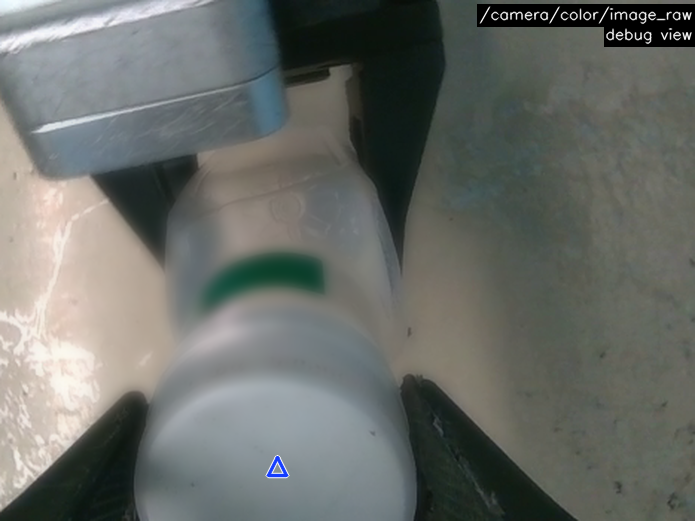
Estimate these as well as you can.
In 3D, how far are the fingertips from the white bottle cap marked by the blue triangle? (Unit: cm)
~1.8 cm
